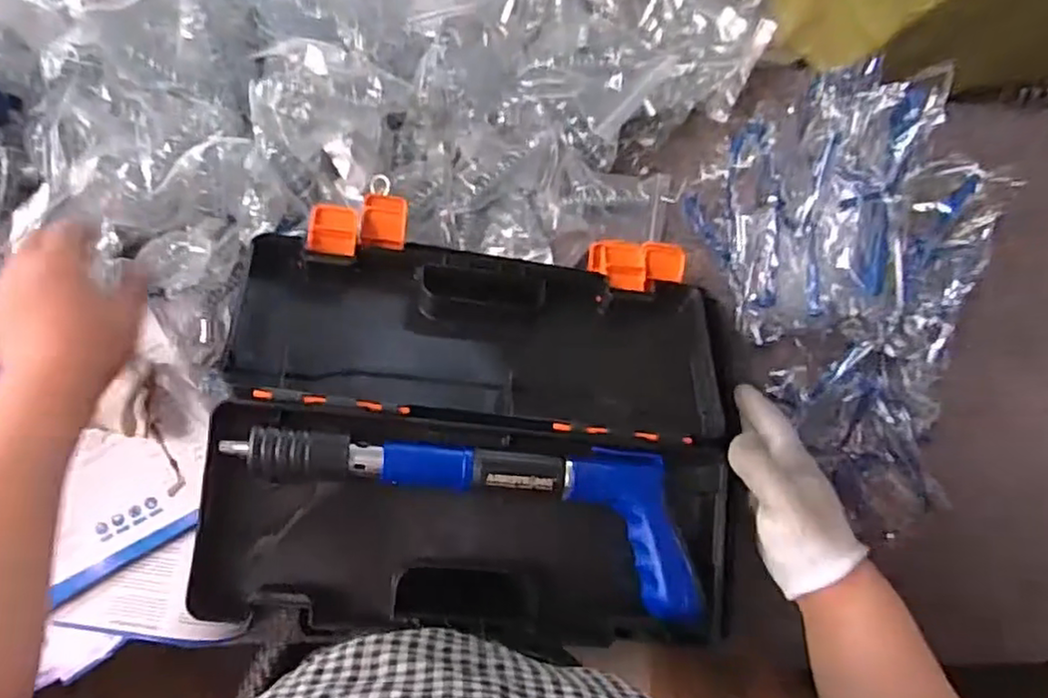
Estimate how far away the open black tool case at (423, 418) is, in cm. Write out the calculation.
Endpoints: (207, 428), (733, 425)
Real size ≈ 37.5 cm
Size in the image = sqrt((733 - 207)^2 + (428 - 425)^2) = 526 px
Focal length ≈ 670 px
Distance from the camera = focal length * real size / size in the image = 670 * 37.5 / 526 = 47.8 cm
